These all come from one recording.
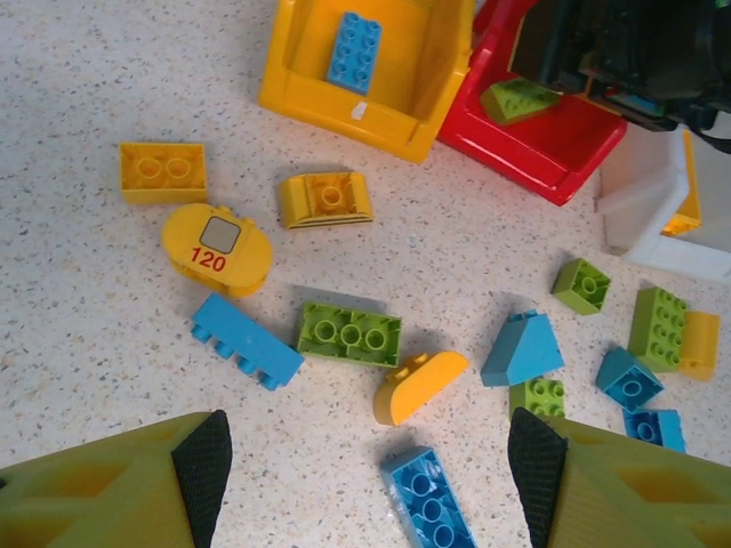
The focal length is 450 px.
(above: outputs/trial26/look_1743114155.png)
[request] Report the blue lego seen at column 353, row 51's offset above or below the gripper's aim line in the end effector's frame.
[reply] up by 0.070 m
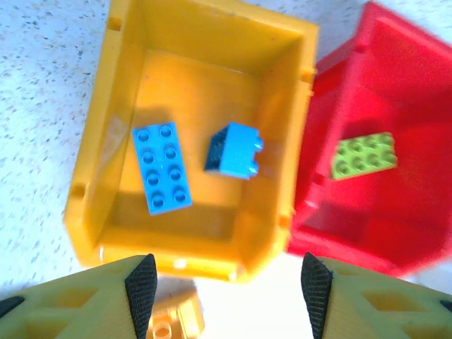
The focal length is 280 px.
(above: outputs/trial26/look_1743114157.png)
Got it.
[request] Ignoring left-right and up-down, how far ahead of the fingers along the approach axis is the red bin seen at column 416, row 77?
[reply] 0.165 m
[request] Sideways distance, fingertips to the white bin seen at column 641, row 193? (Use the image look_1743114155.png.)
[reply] right by 0.210 m
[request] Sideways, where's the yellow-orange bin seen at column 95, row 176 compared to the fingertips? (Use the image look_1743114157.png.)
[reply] left by 0.072 m
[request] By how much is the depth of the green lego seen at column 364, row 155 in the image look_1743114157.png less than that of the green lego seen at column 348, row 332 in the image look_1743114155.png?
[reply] 0.041 m
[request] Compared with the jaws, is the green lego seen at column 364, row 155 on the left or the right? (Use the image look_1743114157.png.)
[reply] right
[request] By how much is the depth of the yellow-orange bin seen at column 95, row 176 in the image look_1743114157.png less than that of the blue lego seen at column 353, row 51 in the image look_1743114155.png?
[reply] 0.182 m
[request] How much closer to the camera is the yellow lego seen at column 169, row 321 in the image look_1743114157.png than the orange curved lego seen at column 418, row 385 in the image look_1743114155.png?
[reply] 0.066 m
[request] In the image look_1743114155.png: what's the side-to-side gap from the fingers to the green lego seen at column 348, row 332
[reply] left by 0.015 m
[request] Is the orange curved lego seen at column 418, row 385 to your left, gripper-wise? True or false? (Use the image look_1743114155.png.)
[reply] false
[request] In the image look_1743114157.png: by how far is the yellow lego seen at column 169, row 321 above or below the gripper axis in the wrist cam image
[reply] down by 0.120 m
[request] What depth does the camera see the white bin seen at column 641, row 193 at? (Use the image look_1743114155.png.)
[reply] 0.346 m
